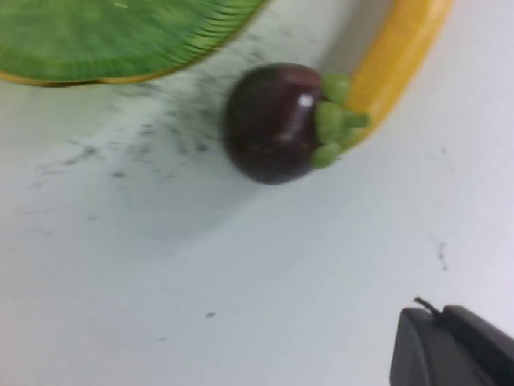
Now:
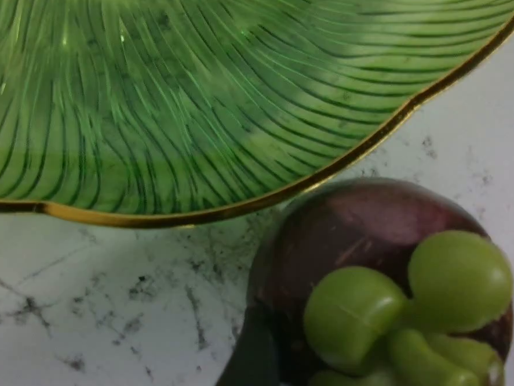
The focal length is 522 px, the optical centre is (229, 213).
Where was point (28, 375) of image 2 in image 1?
[111, 185]
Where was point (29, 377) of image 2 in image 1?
[112, 186]
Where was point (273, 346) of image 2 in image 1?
on the gripper
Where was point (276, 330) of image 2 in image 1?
on the gripper
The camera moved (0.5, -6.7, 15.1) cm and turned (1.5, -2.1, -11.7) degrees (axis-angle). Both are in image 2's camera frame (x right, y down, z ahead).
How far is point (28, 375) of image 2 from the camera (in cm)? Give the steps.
Match in image 1: (111, 185)
Lens distortion: small
Without the rotation = (111, 185) rotated by (-1.5, 2.1, 11.7) degrees = (138, 178)
Shift in y = 178 - 375 = -197 px
Pixels from centre = 178 - 213 = -35 px
Depth = (focal length * move down - pixels from centre * move ahead) / shift = (522 * (-6.7) - (-35) * 15.1) / (-197) = (-3497.4 - (-528.5)) / (-197) = -2968.9 / (-197) = 15.1 cm
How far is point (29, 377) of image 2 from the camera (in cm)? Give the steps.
Match in image 1: (112, 186)
Lens distortion: small
Without the rotation = (112, 186) rotated by (-1.5, 2.1, 11.7) degrees = (138, 179)
Shift in y = 179 - 377 = -198 px
Pixels from centre = 179 - 213 = -34 px
Depth = (focal length * move down - pixels from centre * move ahead) / shift = (522 * (-6.7) - (-34) * 15.1) / (-198) = (-3497.4 - (-513.4)) / (-198) = -2984 / (-198) = 15.1 cm
